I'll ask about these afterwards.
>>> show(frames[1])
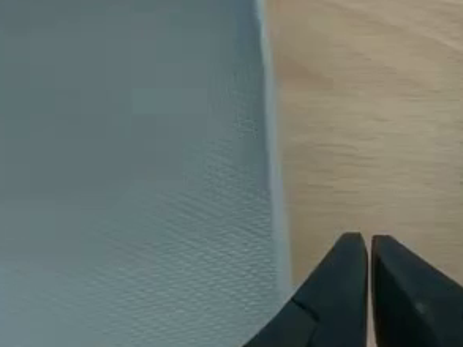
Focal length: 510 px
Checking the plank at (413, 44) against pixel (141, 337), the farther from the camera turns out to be pixel (141, 337).
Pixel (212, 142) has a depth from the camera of 6 in.
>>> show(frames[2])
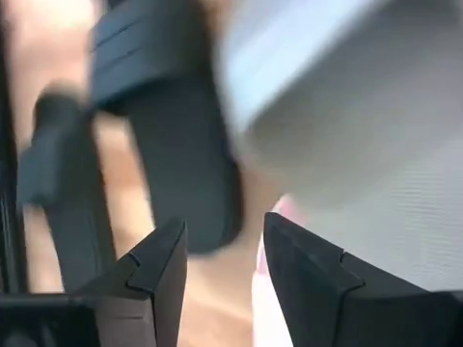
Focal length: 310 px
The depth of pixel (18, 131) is 16 in.
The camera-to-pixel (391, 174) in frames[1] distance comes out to 6 in.
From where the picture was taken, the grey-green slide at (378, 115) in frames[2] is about 5 in away.
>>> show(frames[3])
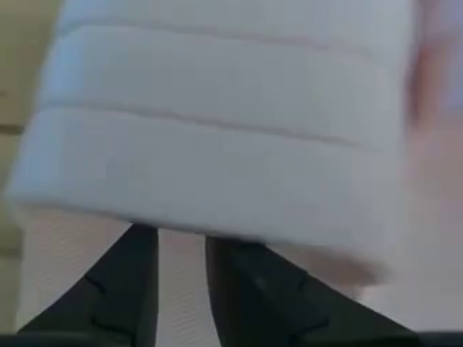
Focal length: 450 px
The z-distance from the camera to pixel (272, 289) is 3 in.
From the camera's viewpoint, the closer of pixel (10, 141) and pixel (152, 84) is pixel (152, 84).
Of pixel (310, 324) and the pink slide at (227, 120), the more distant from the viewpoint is the pink slide at (227, 120).
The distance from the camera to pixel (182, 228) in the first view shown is 7 in.
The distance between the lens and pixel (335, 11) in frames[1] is 6 in.
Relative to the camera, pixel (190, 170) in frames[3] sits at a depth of 4 in.
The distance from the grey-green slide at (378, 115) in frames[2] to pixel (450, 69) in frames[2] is 1 in.
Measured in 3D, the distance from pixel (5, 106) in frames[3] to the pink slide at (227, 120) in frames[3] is 4 in.
